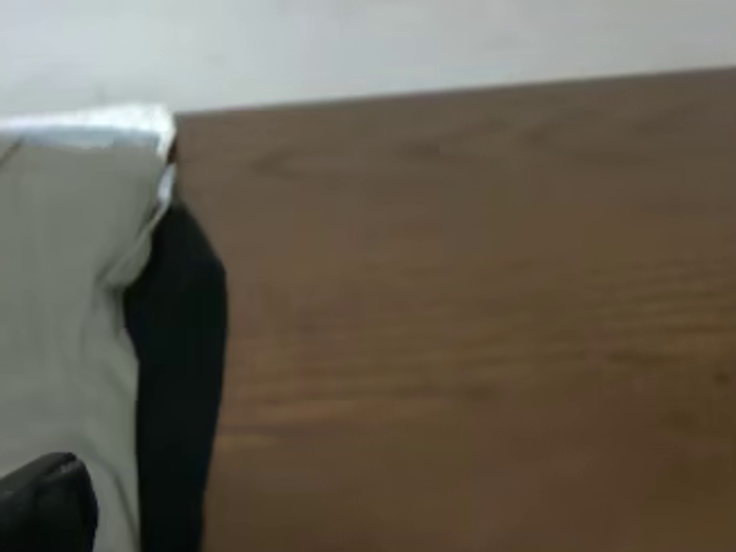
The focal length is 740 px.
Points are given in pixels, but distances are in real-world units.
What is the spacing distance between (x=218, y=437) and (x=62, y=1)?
0.366 metres

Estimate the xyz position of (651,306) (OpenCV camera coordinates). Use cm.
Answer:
(15.6, 1.7, 39.3)

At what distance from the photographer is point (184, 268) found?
0.408 meters

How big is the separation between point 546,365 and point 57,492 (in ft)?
0.972

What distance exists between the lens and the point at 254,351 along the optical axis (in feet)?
1.228

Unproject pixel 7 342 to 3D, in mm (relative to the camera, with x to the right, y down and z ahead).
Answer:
(-163, 30, 357)

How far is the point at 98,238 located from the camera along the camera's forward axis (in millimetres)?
401

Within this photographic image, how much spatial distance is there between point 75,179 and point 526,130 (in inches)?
12.75

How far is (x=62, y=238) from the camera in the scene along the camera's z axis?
16.07 inches

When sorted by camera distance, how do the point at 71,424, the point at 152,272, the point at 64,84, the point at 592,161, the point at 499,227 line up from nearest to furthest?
the point at 71,424 → the point at 152,272 → the point at 499,227 → the point at 592,161 → the point at 64,84

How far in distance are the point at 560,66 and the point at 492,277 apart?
31.5 cm

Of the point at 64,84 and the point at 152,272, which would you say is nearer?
the point at 152,272

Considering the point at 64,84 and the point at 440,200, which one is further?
the point at 64,84

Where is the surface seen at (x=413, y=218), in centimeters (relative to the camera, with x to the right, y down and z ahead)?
(3.0, -3.7, 46.9)

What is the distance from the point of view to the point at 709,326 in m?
0.378

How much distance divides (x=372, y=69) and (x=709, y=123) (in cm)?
28.4

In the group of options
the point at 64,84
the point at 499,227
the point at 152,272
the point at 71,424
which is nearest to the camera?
the point at 71,424

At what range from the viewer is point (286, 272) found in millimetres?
425

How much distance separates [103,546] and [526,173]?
361 millimetres

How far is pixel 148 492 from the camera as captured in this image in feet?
0.983

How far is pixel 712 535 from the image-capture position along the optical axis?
0.924 ft

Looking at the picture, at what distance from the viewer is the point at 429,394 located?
0.348m

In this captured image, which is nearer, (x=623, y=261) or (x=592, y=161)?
(x=623, y=261)
